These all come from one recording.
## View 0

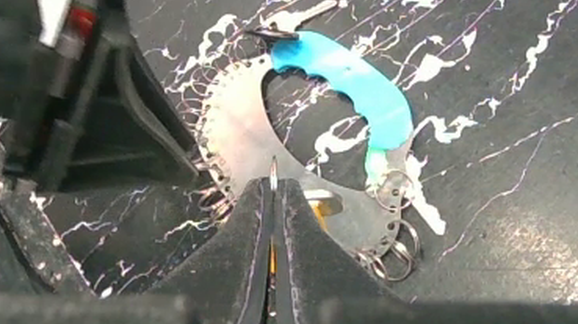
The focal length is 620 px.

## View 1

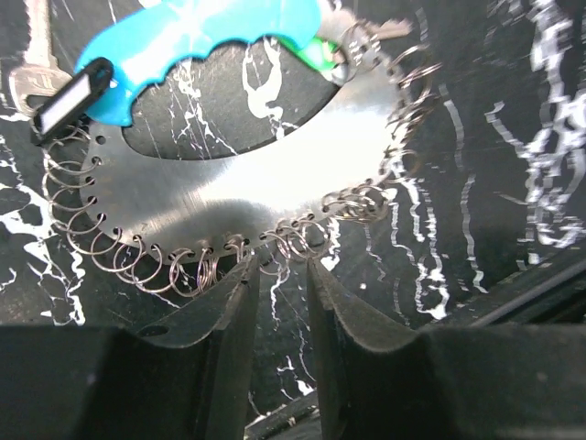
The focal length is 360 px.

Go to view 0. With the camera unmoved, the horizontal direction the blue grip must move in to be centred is left.
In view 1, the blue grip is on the left.
